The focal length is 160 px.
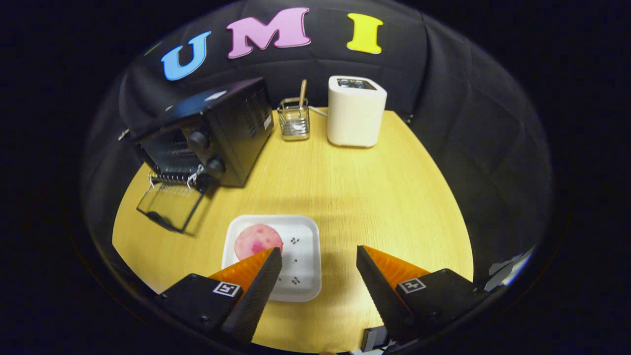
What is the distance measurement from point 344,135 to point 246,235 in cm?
31.1

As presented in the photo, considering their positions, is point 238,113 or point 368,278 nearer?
point 368,278

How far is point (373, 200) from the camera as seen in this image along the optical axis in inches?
11.25

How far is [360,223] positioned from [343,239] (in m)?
0.04

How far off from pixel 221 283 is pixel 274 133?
46.6cm

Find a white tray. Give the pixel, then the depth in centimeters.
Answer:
[300, 236], 24.0 centimeters

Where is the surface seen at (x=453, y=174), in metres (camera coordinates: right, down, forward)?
(0.663, -0.052, 0.593)

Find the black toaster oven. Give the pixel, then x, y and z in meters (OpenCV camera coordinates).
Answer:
(222, 133), at (-0.156, -0.093, 0.213)

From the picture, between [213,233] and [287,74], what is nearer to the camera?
[213,233]

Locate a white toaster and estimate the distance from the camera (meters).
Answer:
(355, 111), 0.291 meters

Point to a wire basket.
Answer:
(294, 121)

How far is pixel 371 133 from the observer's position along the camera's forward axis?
0.35 metres

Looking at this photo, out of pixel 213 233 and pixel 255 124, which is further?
pixel 255 124

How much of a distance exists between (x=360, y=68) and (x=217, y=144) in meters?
0.69

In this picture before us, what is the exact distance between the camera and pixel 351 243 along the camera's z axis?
0.23 meters

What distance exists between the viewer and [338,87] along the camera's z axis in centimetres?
27.0

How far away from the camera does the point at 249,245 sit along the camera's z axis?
0.22 meters

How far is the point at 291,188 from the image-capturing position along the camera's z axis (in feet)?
1.02

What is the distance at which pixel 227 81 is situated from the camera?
19.21 inches

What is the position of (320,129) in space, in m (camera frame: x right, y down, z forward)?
(0.002, -0.188, 0.462)

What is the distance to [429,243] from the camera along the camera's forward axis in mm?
214
